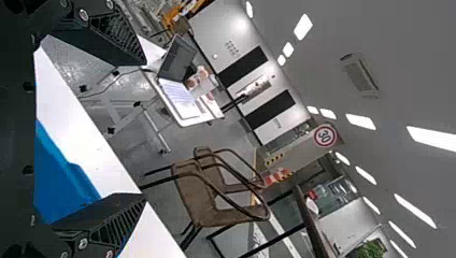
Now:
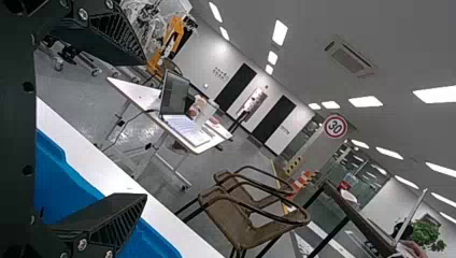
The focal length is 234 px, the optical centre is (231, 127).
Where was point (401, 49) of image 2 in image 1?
[411, 83]
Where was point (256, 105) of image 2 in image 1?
[257, 92]
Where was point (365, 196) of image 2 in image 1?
[329, 207]
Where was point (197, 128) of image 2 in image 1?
[190, 100]
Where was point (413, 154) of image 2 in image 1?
[386, 183]
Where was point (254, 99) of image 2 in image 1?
[257, 85]
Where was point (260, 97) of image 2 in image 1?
[264, 85]
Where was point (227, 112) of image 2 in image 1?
[228, 89]
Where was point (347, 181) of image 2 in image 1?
[317, 191]
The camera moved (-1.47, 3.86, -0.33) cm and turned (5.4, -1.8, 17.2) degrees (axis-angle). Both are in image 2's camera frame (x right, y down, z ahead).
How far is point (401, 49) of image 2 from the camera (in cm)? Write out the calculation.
In image 1: (411, 83)
Lens distortion: small
Corrected for the turn = (411, 83) rotated by (-5.4, 1.8, -17.2) degrees = (400, 52)
Parallax in y = 52 - 49 = 3 px, too small to triangulate
Depth: about 289.6 cm
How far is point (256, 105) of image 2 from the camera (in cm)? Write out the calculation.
In image 1: (257, 92)
Lens distortion: small
Corrected for the turn = (257, 92) rotated by (-5.4, 1.8, -17.2) degrees = (256, 107)
Parallax in y = 107 - 105 = 2 px, too small to triangulate
Depth: about 815.0 cm
